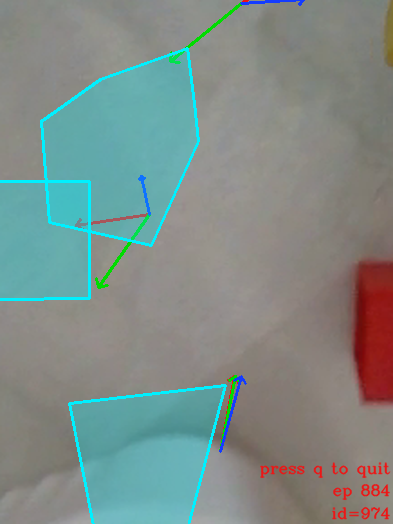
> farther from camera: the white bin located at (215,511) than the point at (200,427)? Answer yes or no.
No.
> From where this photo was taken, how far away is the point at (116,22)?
20.6 cm.
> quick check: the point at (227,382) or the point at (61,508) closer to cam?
The point at (61,508).
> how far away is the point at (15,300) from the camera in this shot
23.1 cm.
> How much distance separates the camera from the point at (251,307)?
22.1 cm.
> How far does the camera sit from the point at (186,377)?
23.0 cm.
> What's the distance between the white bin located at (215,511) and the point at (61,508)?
4.5 cm.
